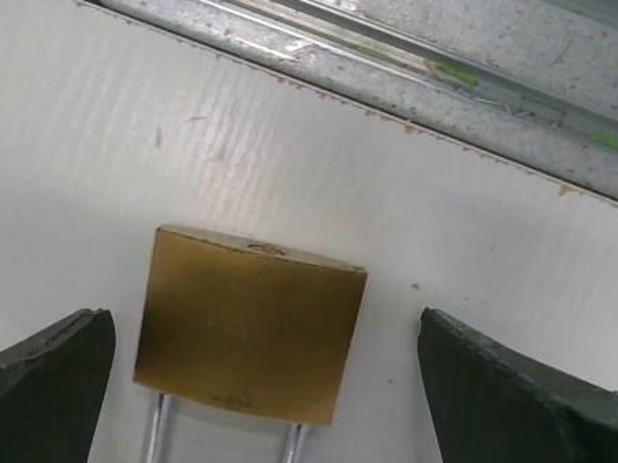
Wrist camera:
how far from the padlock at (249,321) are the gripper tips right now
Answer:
0.4 in
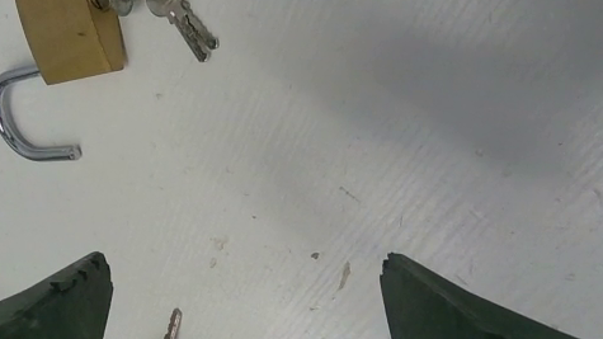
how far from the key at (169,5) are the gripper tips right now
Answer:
5.4 in
